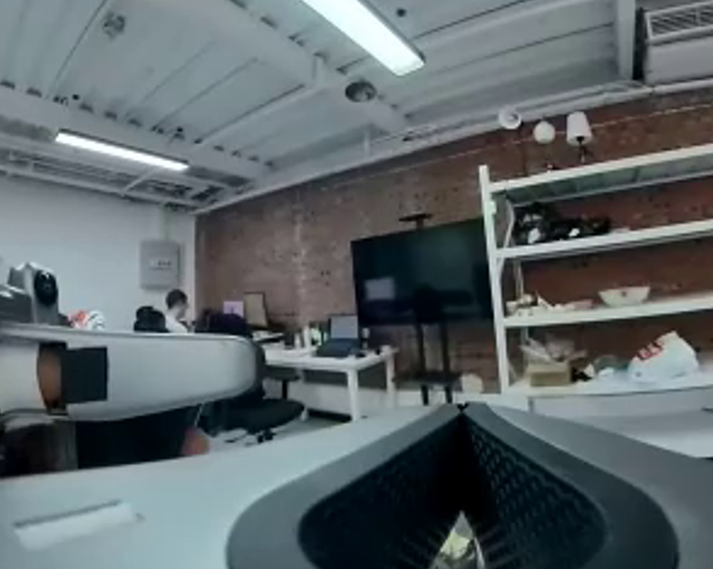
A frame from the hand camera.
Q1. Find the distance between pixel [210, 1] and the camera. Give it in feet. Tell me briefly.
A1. The camera is 5.4 ft from pixel [210, 1].

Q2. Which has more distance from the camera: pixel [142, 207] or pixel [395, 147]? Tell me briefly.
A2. Pixel [142, 207] is the more distant one.

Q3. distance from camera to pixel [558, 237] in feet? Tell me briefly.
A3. 6.2 ft.

